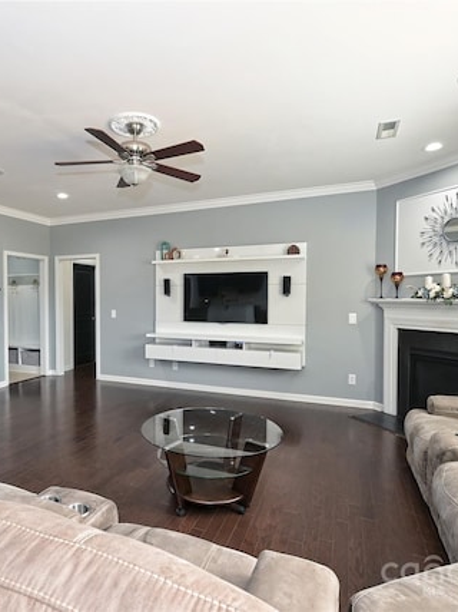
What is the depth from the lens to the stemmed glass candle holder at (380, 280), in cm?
440.6
